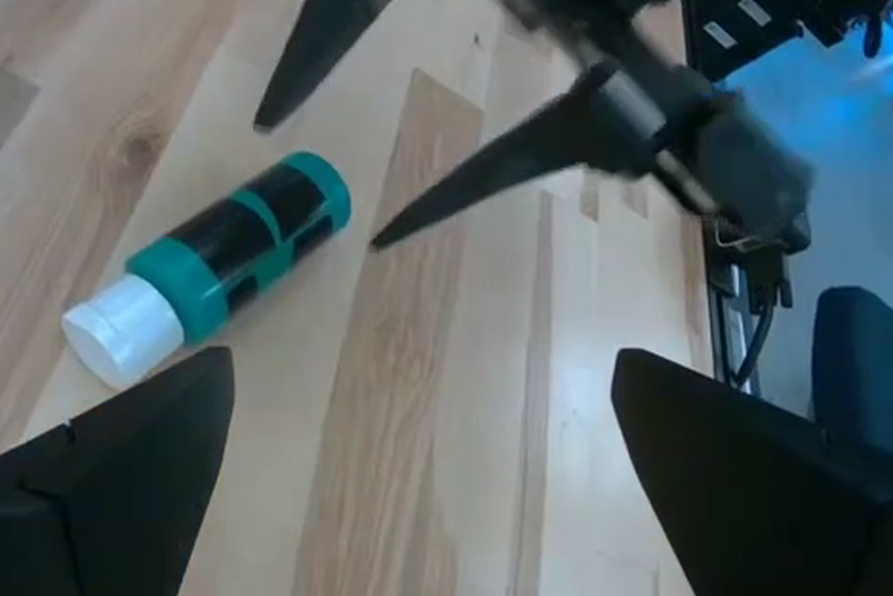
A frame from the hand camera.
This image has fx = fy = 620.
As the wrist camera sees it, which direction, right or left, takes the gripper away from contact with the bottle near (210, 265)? Right.
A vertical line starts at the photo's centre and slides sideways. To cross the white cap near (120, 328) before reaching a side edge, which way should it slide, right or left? Left.
